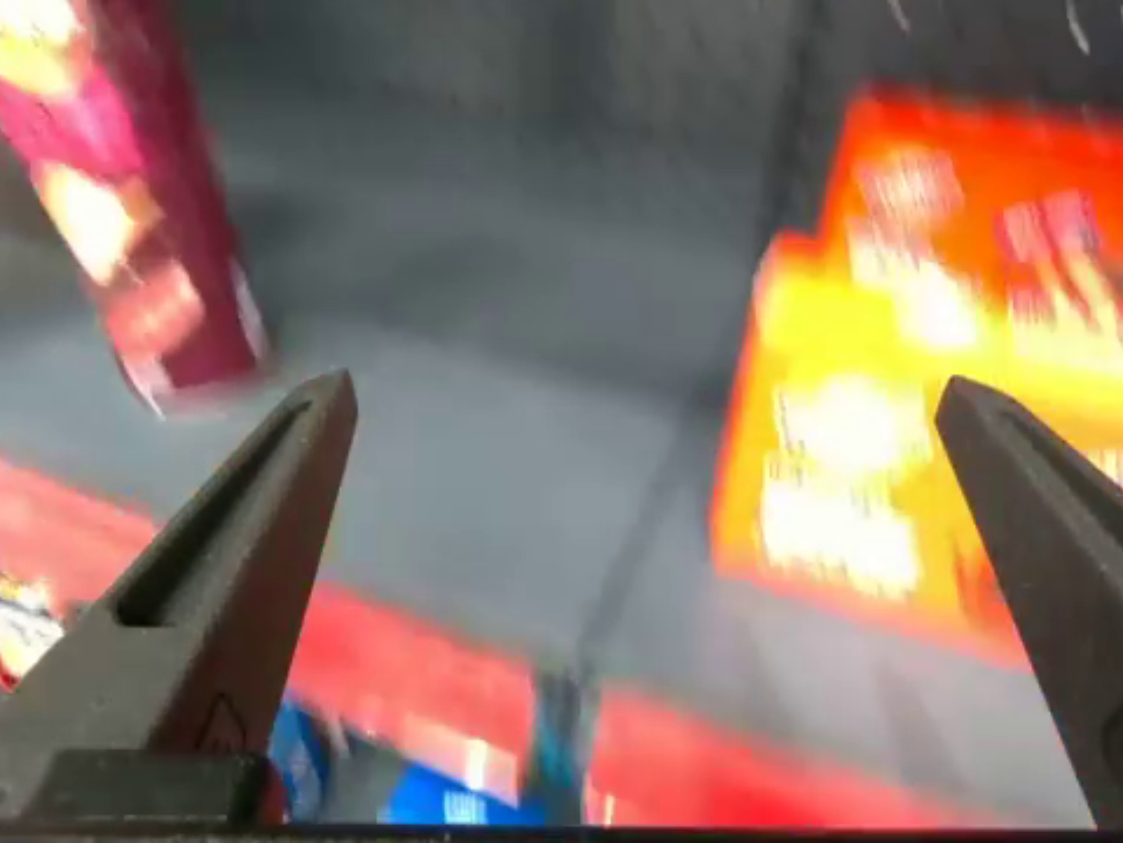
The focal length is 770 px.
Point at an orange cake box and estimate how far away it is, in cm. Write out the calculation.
Location: (1107, 214)
Endpoints: (1055, 296), (1077, 117)
Size in pixels = √((1077 − 1055)² + (296 − 117)²) = 180 px
Physical size ≈ 7.7 cm
Depth = focal length × physical size / size in pixels = 770 × 7.7 / 180 = 32.9 cm
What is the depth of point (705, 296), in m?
0.41
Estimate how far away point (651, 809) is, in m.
0.24
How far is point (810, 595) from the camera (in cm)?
26.6
